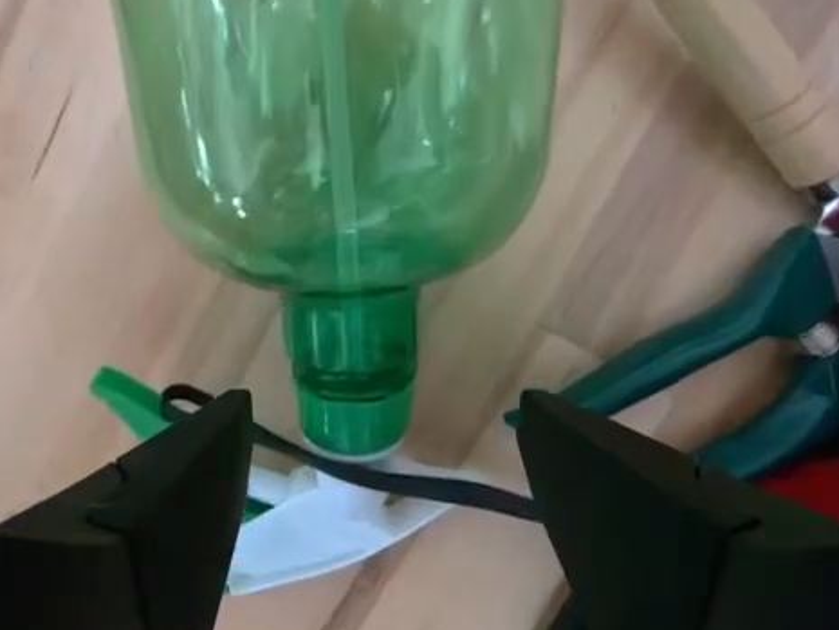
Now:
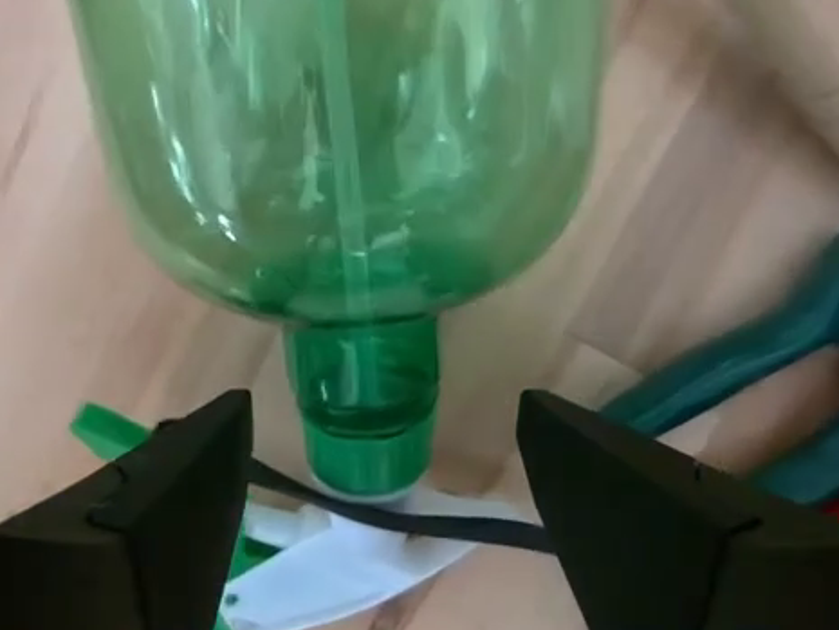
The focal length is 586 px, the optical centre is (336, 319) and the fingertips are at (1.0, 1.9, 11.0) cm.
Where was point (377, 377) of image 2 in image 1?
[363, 345]
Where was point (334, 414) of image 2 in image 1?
[325, 379]
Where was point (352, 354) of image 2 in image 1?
[342, 323]
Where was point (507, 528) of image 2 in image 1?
[480, 491]
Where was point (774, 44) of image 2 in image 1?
[719, 70]
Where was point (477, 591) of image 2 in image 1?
[453, 550]
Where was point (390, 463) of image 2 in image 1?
[373, 425]
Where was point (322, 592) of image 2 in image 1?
[309, 548]
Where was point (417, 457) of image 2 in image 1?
[398, 421]
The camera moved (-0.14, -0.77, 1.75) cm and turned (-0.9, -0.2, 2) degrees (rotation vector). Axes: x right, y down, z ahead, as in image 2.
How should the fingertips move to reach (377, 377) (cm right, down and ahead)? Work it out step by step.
Same point in image 1: (363, 345)
Lens distortion: small
Without the rotation = (363, 345) rotated by (0.9, 0.2, -2) degrees = (366, 335)
Shift in y = 335 − 377 = -42 px
Pixels from centre = 335 − 319 = 16 px
Depth = (focal length × move down − pixels from centre × move ahead) / shift = (586 × (-0.77) − 16 × 1.75) / (-42) = (-451.22 − 28) / (-42) = -479.22 / (-42) = 11.4 cm
Right of the camera = (x − centre x) × depth / focal length = (377 − 336) × 11.4 / 586 = 0.8 cm
Down from the camera = (y − centre y) × depth / focal length = (377 − 319) × 11.4 / 586 = 1.1 cm
Offset = (right, down, depth) − fingertips = (0.8, 1.1, 11.4) − (1.0, 1.9, 11.0) = (-0.2, -0.8, 0.4) cm
Between the fingers? maybe
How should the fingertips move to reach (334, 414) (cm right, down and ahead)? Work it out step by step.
Same point in image 1: (325, 379)
Lens distortion: small
Without the rotation = (325, 379) rotated by (0.9, 0.2, -2) degrees = (329, 370)
Shift in y = 370 − 414 = -44 px
Pixels from centre = 370 − 319 = 51 px
Depth = (focal length × move down − pixels from centre × move ahead) / shift = (586 × (-0.77) − 51 × 1.75) / (-44) = (-451.22 − 89.25) / (-44) = -540.47 / (-44) = 12.3 cm
Right of the camera = (x − centre x) × depth / focal length = (334 − 336) × 12.3 / 586 = 0.0 cm
Down from the camera = (y − centre y) × depth / focal length = (414 − 319) × 12.3 / 586 = 2.0 cm
Offset = (right, down, depth) − fingertips = (0.0, 2.0, 12.3) − (1.0, 1.9, 11.0) = (-1.0, 0.1, 1.3) cm
Between the fingers? maybe
